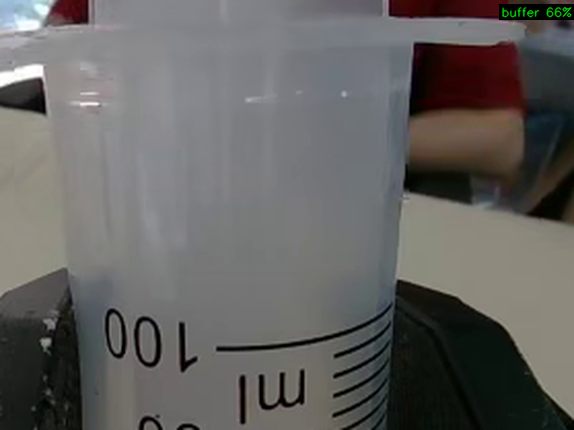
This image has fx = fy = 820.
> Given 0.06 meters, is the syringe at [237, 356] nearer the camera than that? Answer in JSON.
{"estimate": false}
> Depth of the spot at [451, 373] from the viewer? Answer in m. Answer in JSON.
{"estimate_m": 0.075}
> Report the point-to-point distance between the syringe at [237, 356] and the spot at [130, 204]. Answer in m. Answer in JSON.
{"estimate_m": 0.017}
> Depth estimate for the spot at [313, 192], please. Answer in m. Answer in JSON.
{"estimate_m": 0.075}
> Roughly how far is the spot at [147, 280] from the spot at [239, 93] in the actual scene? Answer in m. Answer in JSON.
{"estimate_m": 0.019}
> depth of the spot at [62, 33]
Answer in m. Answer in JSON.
{"estimate_m": 0.074}
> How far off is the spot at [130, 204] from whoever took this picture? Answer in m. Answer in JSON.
{"estimate_m": 0.074}
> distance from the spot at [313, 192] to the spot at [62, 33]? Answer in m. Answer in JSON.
{"estimate_m": 0.028}
